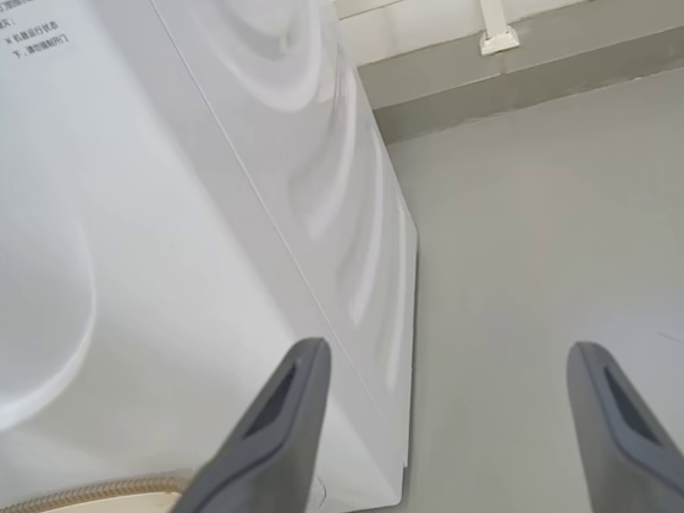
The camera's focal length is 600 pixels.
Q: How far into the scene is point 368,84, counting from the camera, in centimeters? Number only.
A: 120.0
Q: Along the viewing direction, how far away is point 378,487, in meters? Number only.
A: 0.515
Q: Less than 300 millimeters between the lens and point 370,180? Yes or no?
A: no
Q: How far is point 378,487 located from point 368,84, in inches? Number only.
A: 34.2
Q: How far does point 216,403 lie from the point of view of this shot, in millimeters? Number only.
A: 459
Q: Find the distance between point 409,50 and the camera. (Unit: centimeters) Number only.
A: 122.4
